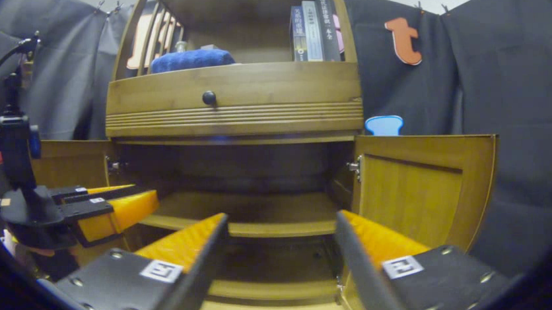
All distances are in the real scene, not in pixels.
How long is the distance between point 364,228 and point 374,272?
49 millimetres

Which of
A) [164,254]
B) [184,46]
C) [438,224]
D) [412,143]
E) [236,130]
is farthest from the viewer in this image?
[184,46]

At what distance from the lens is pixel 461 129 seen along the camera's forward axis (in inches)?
28.07

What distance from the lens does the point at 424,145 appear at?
0.194 meters

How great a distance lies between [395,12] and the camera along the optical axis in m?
0.774

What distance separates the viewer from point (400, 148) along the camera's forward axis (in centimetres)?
24.2

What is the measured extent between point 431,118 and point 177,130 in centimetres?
96.7

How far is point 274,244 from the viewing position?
0.776 meters

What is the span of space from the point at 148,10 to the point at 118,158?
93.4 centimetres

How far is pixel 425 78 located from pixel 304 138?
2.732 ft

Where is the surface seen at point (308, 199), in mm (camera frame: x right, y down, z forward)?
(94, 149, 602)

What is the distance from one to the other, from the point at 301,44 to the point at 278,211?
20.03 inches

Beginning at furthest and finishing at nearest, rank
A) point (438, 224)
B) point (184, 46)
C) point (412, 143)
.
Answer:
1. point (184, 46)
2. point (412, 143)
3. point (438, 224)

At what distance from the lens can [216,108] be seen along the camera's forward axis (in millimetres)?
365

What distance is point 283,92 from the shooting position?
1.193 feet

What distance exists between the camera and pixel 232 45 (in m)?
0.726

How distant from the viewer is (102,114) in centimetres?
67.9

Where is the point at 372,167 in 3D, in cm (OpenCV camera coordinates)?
(15.5, 2.7, 32.0)

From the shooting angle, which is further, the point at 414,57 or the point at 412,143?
the point at 414,57

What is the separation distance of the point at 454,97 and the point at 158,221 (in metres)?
1.276

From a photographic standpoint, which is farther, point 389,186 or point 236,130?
point 236,130

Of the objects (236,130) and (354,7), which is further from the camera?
(354,7)

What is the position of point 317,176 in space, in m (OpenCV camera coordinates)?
(0.136, 0.082, 0.681)
